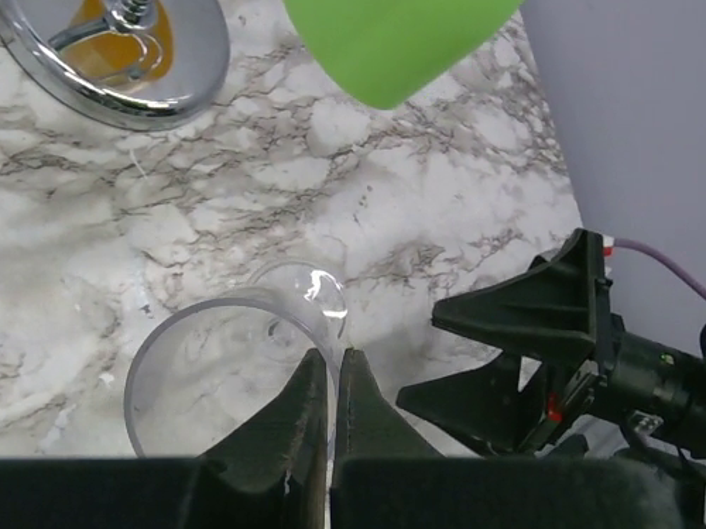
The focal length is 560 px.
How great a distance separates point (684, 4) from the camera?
0.646 meters

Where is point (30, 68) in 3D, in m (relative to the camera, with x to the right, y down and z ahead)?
(-0.185, -0.113, 0.324)

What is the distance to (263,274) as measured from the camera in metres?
0.396

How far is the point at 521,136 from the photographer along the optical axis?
0.678m

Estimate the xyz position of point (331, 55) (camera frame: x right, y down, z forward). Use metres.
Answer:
(-0.009, -0.082, 0.222)

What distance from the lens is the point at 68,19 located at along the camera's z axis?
1.083ft

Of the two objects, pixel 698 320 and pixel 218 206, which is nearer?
pixel 218 206

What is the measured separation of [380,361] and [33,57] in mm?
311

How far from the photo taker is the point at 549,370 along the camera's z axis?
0.317 metres

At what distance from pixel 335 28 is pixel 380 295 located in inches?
10.92

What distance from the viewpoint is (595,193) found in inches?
29.56

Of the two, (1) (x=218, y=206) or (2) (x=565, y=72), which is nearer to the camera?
(1) (x=218, y=206)

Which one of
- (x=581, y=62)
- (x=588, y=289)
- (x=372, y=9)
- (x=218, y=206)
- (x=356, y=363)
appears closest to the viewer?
(x=356, y=363)

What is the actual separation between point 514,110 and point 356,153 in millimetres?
291

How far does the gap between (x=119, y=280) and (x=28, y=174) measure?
0.076 metres

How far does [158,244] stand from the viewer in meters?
0.353

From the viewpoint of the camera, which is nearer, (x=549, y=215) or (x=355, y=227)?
(x=355, y=227)

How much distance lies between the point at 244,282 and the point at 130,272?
3.06 inches

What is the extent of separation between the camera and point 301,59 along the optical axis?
47.1cm

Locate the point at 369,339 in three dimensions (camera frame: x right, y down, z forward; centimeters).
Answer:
(1.3, 6.1, 44.6)

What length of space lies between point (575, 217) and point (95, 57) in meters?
0.593

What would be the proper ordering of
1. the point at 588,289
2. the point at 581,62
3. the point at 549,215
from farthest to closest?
the point at 581,62 → the point at 549,215 → the point at 588,289

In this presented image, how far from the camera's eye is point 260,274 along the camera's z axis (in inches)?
15.54
